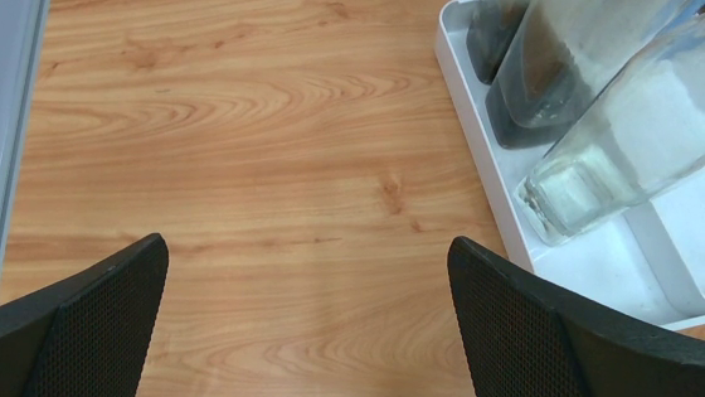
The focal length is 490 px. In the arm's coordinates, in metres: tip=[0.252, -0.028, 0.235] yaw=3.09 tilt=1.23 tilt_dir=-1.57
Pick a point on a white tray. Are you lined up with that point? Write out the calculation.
White tray: at (638, 264)
Spot straight below the gripper: (347, 320)
Gap right in the picture ≈ 0.207 m
Gap up in the picture ≈ 0.038 m
Picture right, in the arm's axes = (cos(yaw), sin(yaw)) = (cos(3.09), sin(3.09)) = (-0.999, 0.052)
Picture up, in the arm's axes = (-sin(yaw), cos(yaw)) = (-0.052, -0.999)
Move = gap right × picture right + gap up × picture up = 0.207 × (-0.999, 0.052) + 0.038 × (-0.052, -0.999) = (-0.209, -0.027) m
Target = tip + move = (0.252, -0.028) + (-0.209, -0.027) = (0.043, -0.055) m
Distance to move = √((-0.209)² + (-0.027)²) = 0.211 m
Lined up (within 0.02 m)? 0.211 ≥ 0.02, so no
